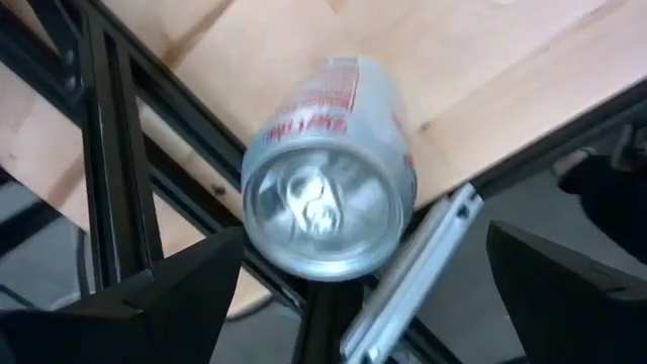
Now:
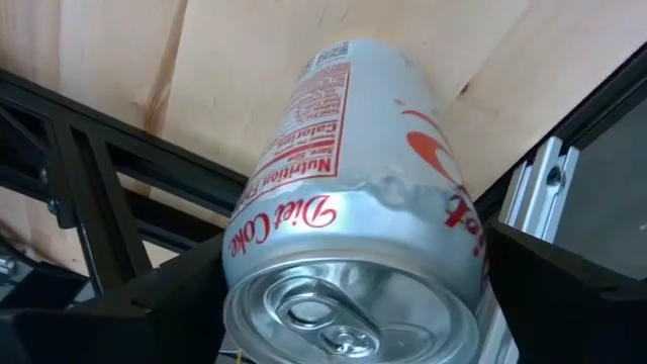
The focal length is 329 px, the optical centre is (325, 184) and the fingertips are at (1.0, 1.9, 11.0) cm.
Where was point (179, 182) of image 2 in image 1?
[175, 112]
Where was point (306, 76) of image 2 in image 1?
[326, 67]
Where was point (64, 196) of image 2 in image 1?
[87, 78]
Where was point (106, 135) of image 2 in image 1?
[130, 50]
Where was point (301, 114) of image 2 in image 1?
[326, 83]
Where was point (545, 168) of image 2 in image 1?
[457, 204]
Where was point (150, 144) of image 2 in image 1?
[163, 73]
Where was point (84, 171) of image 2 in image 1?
[109, 67]
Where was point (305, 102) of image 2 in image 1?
[329, 79]
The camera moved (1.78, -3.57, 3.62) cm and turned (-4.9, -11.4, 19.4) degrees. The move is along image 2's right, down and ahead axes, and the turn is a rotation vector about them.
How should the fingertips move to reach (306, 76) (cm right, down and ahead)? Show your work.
In image 1: (326, 67)
Lens distortion: small
Without the rotation = (326, 67) rotated by (4.9, 11.4, -19.4) degrees = (346, 29)
Parallax in y = 29 − 76 = -47 px
Pixels from centre = 29 − 184 = -155 px
Depth = (focal length × move down − pixels from centre × move ahead) ÷ parallax = (329 × (-3.57) − (-155) × 3.62) ÷ (-47) = (-1174.53 − (-561.1)) ÷ (-47) = -613.43 ÷ (-47) = 13.1 cm
Right of the camera = (x − centre x) × depth ÷ focal length = (306 − 325) × 13.1 ÷ 329 = -0.8 cm
Down from the camera = (y − centre y) × depth ÷ focal length = (76 − 184) × 13.1 ÷ 329 = -4.3 cm
Offset = (right, down, depth) − fingertips = (-0.8, -4.3, 13.1) − (1.0, 1.9, 11.0) = (-1.8, -6.2, 2.1) cm
Between the fingers? no
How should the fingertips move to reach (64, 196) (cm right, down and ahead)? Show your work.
In image 1: (87, 78)
Lens distortion: small
Without the rotation = (87, 78) rotated by (4.9, 11.4, -19.4) degrees = (148, 129)
Parallax in x = 148 − 64 = 84 px
Pixels from centre = 148 − 325 = -177 px
Depth = (focal length × move right − pixels from centre × move ahead) ÷ parallax = (329 × 1.78 − (-177) × 3.62) ÷ 84 = (585.62 − (-640.74)) ÷ 84 = 1226.36 ÷ 84 = 14.6 cm
Right of the camera ≈ -11.8 cm
Down from the camera ≈ 0.5 cm
Offset = (right, down, depth) − fingertips = (-11.8, 0.5, 14.6) − (1.0, 1.9, 11.0) = (-12.8, -1.4, 3.6) cm
Between the fingers? no
